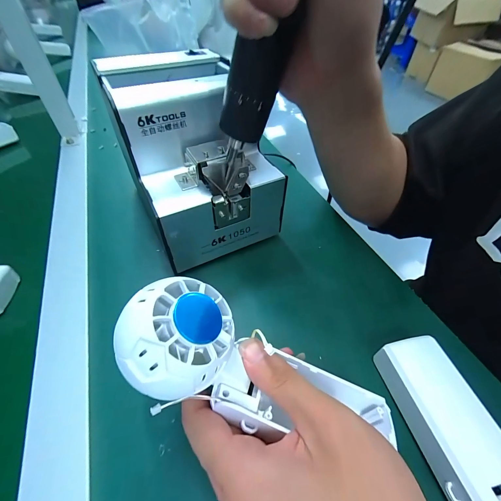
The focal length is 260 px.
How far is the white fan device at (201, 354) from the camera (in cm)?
15.0
